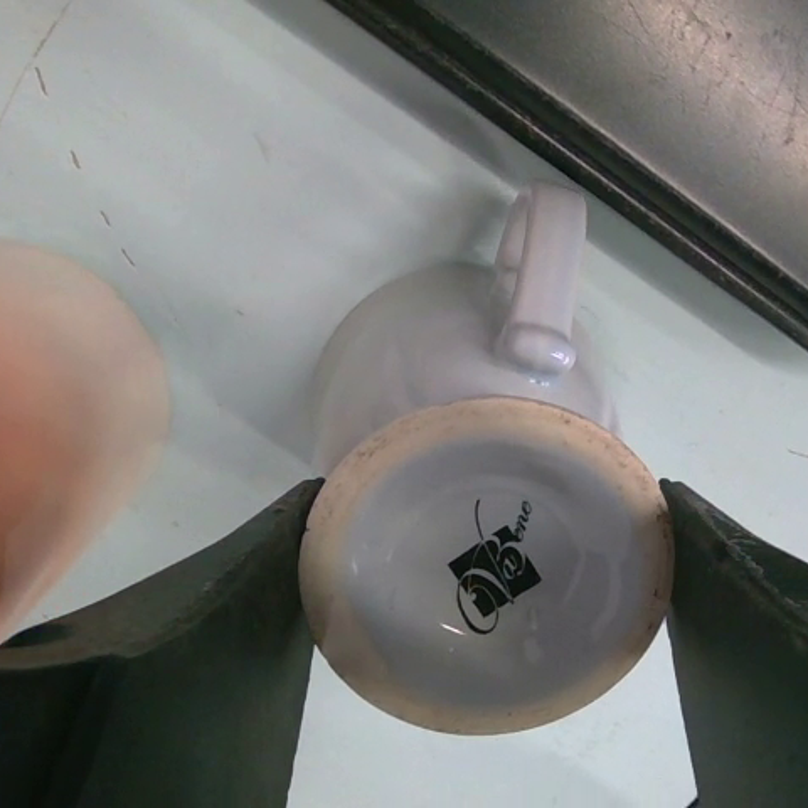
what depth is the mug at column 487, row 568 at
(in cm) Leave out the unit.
13.2
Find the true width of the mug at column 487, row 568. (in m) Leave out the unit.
0.053
